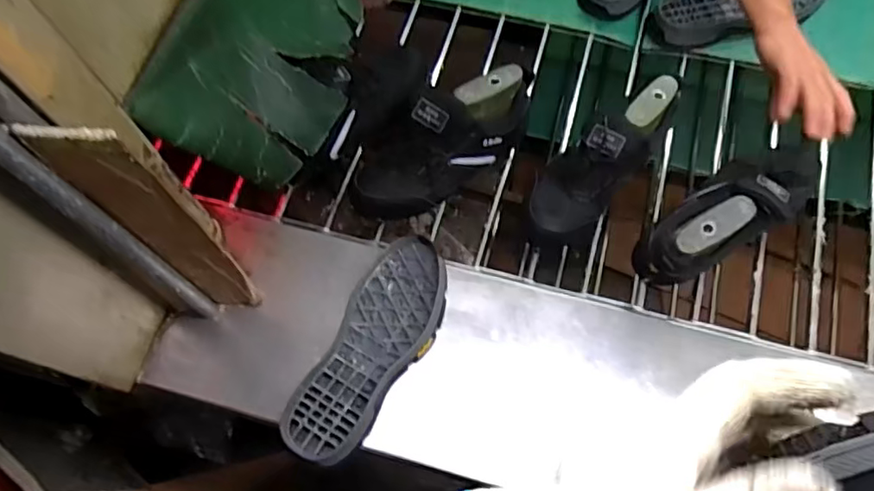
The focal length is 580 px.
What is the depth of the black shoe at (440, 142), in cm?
77.1
